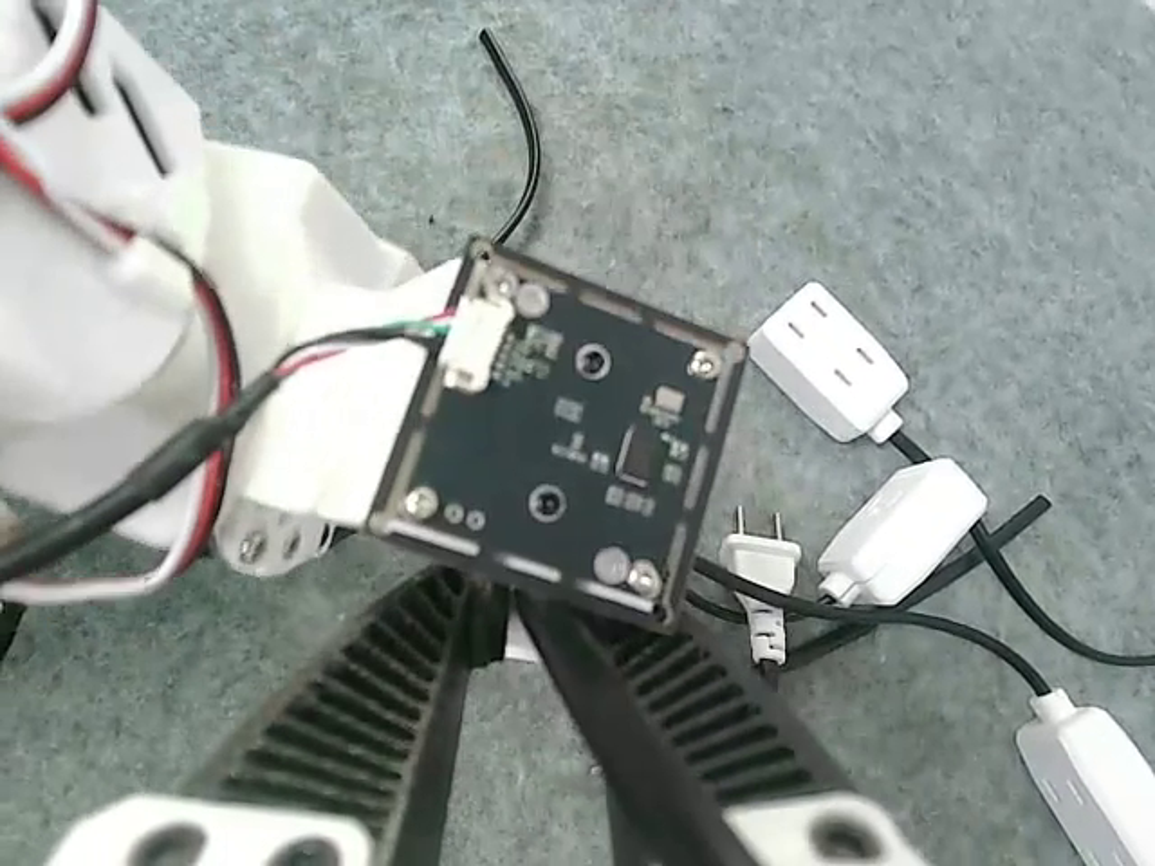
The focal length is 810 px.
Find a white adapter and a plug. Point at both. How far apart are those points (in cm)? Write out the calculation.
White adapter: at (879, 558), depth ≈ 24.1 cm
Plug: at (1092, 774), depth ≈ 23.5 cm
Gap in the image plane ≈ 8.6 cm
Depth gap = 24.1 - 23.5 = 0.6 cm
Distance = √(gap in the image plane² + depth gap²) = √(8.6² + 0.6²) = 8.6 cm
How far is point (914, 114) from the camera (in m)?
0.333
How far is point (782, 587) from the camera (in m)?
0.243
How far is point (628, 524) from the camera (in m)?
0.096
